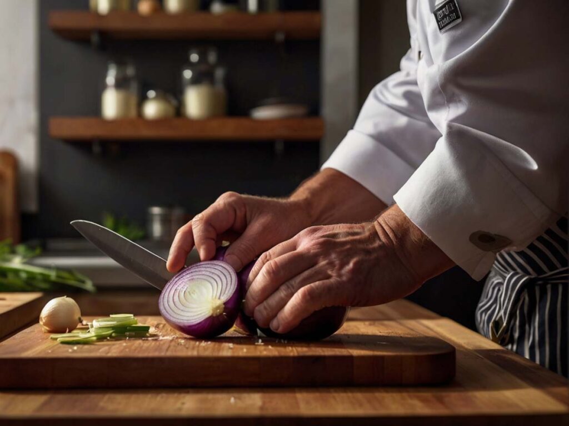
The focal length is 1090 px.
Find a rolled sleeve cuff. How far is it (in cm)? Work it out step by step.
Pixel: (471, 202)
Opposite edges: (418, 169), (532, 239)
Size in pixels = sqrt((532 - 418)**2 + (239 - 169)**2) = 134 px
True size ~ 11.9 cm
Distance from the camera = focal length * true size / size in pixels = 1090 * 11.9 / 134 = 96.8 cm
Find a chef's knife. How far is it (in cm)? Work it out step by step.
Pixel: (125, 253)
Opposite edges: (73, 220), (169, 279)
Size in pixels = sqrt((169 - 73)**2 + (279 - 220)**2) = 113 px
True size ~ 11.5 cm
Distance from the camera = focal length * true size / size in pixels = 1090 * 11.5 / 113 = 110.9 cm
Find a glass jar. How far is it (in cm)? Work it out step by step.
Pixel: (204, 85)
Opposite edges: (203, 47), (204, 118)
Size in pixels = sqrt((204 - 203)**2 + (118 - 47)**2) = 71 px
True size ~ 16.4 cm
Distance from the camera = focal length * true size / size in pixels = 1090 * 16.4 / 71 = 251.8 cm
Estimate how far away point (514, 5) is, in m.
0.953
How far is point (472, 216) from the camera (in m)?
0.960
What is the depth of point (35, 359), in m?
0.880
